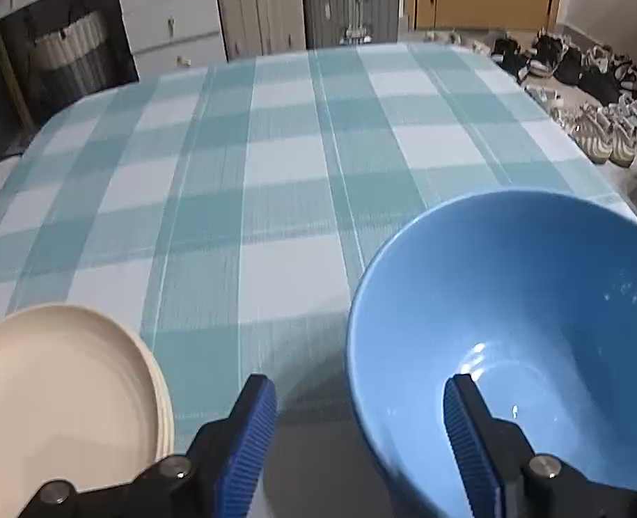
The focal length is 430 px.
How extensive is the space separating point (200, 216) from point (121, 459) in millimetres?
210

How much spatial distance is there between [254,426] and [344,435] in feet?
0.445

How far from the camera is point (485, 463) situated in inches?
3.05

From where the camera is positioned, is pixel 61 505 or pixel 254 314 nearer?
pixel 61 505

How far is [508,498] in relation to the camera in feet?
0.216

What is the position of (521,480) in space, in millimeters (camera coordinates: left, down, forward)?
(-39, 44, 69)

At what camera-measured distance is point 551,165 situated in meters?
0.369

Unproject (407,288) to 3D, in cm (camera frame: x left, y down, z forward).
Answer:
(-3.8, 1.3, 18.1)

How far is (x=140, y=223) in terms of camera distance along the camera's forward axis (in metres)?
0.354

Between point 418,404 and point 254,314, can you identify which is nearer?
point 418,404

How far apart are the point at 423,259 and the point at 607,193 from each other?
28.0cm

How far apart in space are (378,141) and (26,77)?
5.677ft

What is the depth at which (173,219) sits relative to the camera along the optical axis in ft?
1.160

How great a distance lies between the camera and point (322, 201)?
35.1cm

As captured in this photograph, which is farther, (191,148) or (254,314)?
(191,148)

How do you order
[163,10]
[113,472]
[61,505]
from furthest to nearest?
1. [163,10]
2. [113,472]
3. [61,505]

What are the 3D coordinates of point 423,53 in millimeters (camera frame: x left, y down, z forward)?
(-149, -304, 566)

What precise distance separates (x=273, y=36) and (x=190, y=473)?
1564 mm

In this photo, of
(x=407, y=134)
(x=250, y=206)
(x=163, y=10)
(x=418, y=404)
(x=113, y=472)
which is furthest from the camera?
(x=163, y=10)

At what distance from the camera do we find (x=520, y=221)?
7.61 inches

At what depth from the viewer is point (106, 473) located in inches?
7.93

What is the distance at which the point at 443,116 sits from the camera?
43.7 centimetres

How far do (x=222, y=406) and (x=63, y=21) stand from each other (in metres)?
2.038
